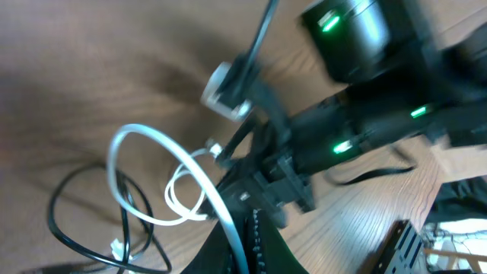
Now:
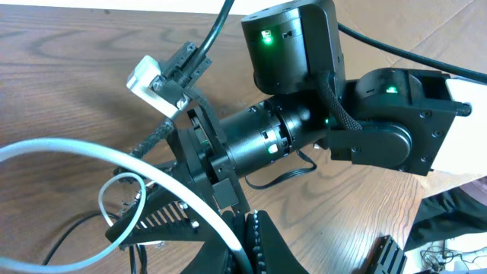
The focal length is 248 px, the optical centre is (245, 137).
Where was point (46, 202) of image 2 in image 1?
[46, 157]
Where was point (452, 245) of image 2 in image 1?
[445, 225]
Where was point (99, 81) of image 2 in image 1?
[107, 17]
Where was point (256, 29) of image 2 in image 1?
moved
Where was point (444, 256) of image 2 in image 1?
[435, 235]
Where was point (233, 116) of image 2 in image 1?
moved
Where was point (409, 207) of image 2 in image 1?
[429, 191]
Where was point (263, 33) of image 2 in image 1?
moved
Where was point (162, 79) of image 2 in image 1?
moved
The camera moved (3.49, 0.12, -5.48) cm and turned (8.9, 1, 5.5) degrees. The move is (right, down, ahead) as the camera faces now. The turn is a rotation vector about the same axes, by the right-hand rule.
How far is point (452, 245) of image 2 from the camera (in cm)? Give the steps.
Match in image 1: (445, 225)
Lens distortion: small
Without the rotation = (445, 225) rotated by (-8.9, -1, -5.5) degrees = (460, 248)
Shift in x = 460 − 452 = 8 px, too small to triangulate
Depth ≈ 219.1 cm
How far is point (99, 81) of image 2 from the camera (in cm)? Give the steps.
Match in image 1: (107, 17)
Lens distortion: small
Without the rotation = (107, 17) rotated by (-8.9, -1, -5.5) degrees = (101, 74)
Shift in y = 74 − 81 = -7 px, too small to triangulate
Depth ≈ 41.8 cm
